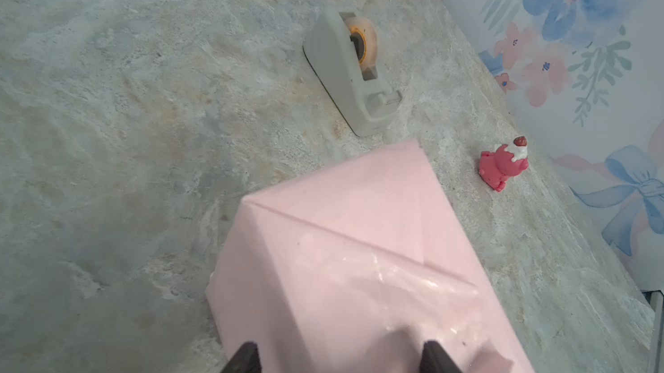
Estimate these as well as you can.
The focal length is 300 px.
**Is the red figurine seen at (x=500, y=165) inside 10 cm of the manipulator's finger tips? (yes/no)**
no

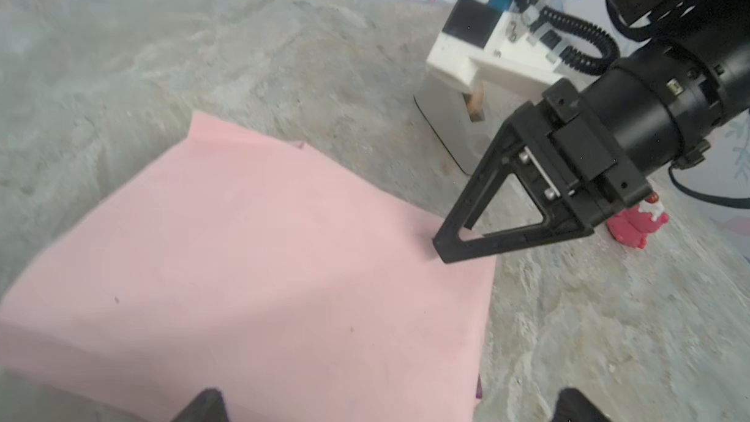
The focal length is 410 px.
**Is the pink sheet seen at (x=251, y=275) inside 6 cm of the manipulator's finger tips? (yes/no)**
no

